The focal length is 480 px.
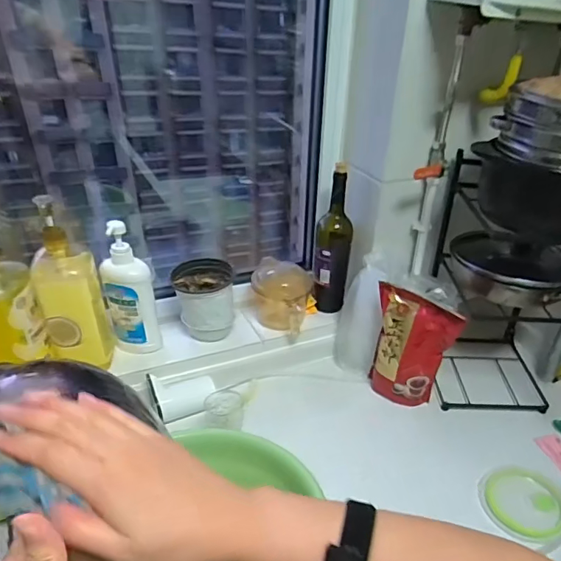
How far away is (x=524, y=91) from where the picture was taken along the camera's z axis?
75.9 cm

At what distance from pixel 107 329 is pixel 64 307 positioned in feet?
0.312

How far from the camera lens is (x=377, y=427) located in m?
0.967

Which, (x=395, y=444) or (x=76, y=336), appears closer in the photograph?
(x=76, y=336)

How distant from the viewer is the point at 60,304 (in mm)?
823

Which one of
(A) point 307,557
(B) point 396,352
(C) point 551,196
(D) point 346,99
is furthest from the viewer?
(D) point 346,99

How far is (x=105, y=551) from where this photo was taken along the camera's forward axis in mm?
271

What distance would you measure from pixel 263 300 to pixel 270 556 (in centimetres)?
76.3

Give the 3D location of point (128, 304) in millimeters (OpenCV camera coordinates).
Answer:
(-266, 55, 893)

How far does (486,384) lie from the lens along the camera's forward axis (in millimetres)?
1039

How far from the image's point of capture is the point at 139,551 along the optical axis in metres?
0.274

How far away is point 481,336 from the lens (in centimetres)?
121.0

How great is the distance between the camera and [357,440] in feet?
3.209

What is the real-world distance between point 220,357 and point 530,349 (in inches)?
29.77

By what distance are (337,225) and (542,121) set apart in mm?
422

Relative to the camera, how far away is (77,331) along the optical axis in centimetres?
84.3

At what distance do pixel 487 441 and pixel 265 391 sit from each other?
0.475 meters

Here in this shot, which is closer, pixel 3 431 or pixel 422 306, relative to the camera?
pixel 3 431

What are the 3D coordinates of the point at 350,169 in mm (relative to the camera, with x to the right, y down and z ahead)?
(145, -203, 997)

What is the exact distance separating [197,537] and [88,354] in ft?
2.073

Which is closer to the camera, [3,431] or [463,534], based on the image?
[463,534]

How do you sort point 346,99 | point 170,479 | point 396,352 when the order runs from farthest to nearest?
point 346,99
point 396,352
point 170,479

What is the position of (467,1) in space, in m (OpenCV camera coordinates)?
(0.271, -0.382, 0.752)
